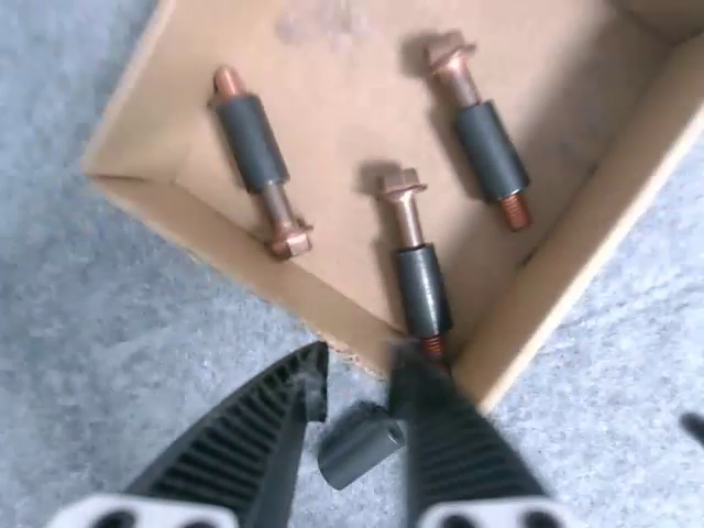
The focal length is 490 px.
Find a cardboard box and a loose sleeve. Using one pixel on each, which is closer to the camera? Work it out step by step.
Cardboard box: pixel (265, 270), depth ≈ 17.8 cm
Loose sleeve: pixel (358, 446), depth ≈ 20.2 cm
Depths: 17.8 < 20.2
Closer: cardboard box
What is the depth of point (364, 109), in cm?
19.3
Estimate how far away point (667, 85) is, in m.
0.170
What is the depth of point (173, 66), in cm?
16.3
